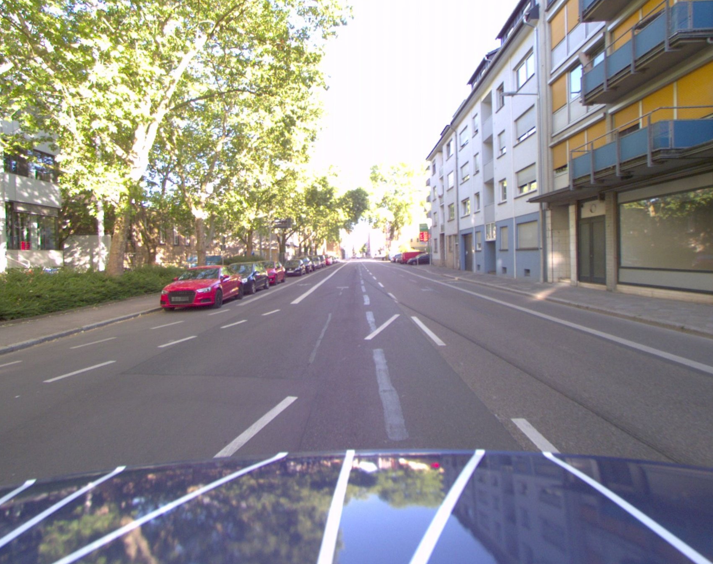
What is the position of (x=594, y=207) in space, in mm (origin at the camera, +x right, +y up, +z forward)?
(8806, 2781, 14172)

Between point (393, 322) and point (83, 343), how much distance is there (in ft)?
23.0

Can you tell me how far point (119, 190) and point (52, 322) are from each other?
16.1 feet

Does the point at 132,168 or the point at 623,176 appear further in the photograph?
the point at 132,168

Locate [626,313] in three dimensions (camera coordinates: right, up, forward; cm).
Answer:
(690, -76, 993)

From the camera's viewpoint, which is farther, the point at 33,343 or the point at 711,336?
the point at 33,343

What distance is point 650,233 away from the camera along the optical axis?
1282cm

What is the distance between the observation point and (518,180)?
20346 mm

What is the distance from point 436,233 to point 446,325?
111 ft

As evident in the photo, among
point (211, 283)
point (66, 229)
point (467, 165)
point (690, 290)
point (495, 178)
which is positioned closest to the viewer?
point (690, 290)

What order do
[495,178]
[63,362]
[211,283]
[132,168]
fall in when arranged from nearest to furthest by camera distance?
[63,362] → [211,283] → [132,168] → [495,178]

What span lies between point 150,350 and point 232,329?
6.75ft

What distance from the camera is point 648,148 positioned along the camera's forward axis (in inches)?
368

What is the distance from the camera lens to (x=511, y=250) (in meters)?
21.6

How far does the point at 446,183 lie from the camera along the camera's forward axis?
3662 centimetres

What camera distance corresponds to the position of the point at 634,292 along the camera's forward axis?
40.1ft

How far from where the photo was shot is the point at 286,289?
1992 cm

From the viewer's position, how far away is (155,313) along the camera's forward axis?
1257 centimetres

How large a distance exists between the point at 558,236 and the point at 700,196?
21.5 feet

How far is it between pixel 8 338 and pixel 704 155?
52.5 feet

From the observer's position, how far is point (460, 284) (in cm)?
2123

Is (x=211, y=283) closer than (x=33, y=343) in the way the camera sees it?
No

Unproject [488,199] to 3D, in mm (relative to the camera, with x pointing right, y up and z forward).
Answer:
(8971, 5645, 25811)
